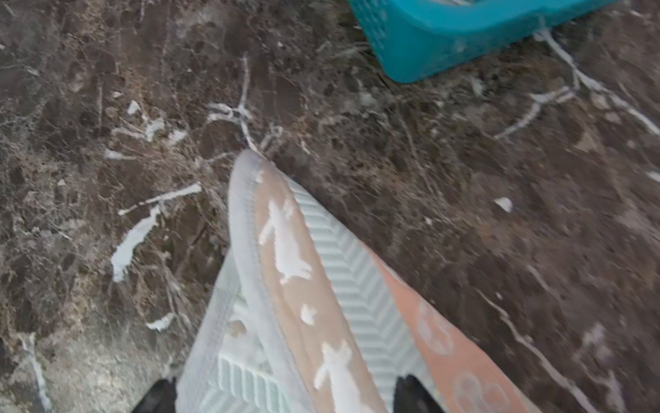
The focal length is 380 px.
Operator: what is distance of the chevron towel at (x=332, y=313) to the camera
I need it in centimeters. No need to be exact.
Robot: about 21 cm
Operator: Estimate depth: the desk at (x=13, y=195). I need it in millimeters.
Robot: about 228 mm
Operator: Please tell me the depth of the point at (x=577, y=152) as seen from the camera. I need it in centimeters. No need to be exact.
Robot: about 28 cm
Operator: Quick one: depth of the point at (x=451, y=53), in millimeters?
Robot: about 232 mm
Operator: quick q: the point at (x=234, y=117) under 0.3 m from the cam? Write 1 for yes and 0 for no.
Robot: 1
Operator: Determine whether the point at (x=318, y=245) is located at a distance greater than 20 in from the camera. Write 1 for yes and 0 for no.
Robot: 0
